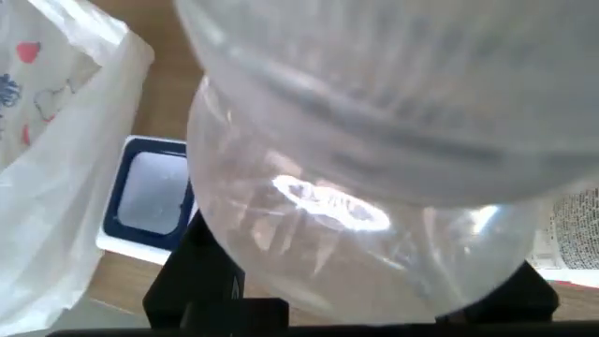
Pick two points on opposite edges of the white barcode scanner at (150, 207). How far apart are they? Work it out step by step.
True size ≈ 10.9 cm
Endpoints: (136, 258), (171, 139)
Size in pixels = √((171 - 136)² + (258 - 139)²) = 124 px
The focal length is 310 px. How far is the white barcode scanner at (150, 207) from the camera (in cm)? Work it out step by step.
Distance = focal length × true size / size in pixels = 310 × 10.9 / 124 = 27.2 cm
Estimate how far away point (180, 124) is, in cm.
36.5
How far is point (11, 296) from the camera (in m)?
0.273
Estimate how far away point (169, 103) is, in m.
0.382
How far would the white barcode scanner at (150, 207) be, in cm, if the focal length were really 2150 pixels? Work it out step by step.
Distance = focal length × true size / size in pixels = 2150 × 10.9 / 124 = 189.0 cm
